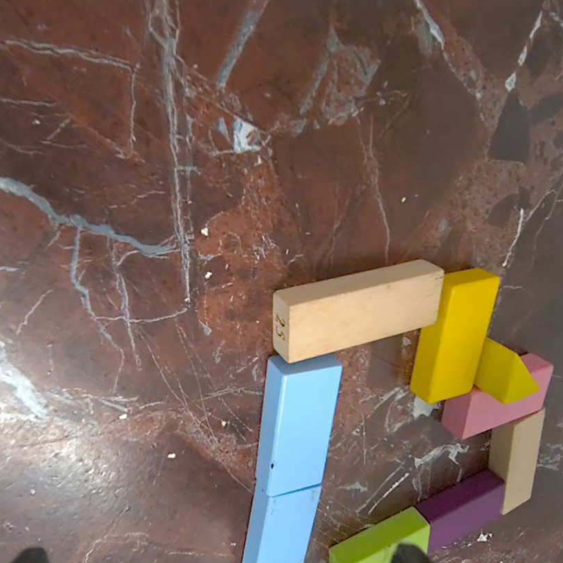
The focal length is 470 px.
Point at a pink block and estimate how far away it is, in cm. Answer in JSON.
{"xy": [474, 412], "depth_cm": 24.7}
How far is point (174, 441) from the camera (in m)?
0.20
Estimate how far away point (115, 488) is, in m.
0.20
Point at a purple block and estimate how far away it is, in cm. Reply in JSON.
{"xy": [465, 507], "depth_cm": 28.6}
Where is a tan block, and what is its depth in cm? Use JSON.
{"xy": [515, 441], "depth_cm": 27.7}
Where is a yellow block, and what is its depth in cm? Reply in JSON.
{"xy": [446, 363], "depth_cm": 22.6}
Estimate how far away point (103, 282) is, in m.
0.16
